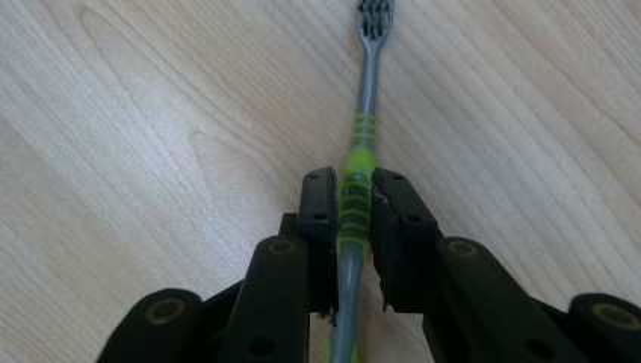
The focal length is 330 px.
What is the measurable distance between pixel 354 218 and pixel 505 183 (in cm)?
7.1

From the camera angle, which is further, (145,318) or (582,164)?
(582,164)

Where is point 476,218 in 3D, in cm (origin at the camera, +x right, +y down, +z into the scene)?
(6.1, 1.5, 12.7)

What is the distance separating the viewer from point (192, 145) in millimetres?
122

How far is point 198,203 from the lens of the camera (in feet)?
0.402

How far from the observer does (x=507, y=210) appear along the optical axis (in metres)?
0.127

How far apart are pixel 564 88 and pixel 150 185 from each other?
0.162m

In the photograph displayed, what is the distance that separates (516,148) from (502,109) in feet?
0.053

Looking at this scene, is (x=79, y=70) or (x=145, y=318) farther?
(x=79, y=70)

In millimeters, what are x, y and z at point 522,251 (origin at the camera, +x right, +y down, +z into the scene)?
(80, 28, 129)

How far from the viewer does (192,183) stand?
122 mm

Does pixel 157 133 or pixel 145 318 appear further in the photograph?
pixel 157 133

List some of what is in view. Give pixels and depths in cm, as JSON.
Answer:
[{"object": "pale wooden worktop", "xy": [151, 114], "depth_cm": 12.0}, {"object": "toothbrush", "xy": [357, 182], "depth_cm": 9.5}]

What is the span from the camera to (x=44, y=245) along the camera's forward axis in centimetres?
12.1

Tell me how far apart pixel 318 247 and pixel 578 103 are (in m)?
0.121

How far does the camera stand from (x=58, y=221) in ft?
0.396

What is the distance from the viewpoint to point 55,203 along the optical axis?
12.0 cm

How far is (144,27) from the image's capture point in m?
0.119
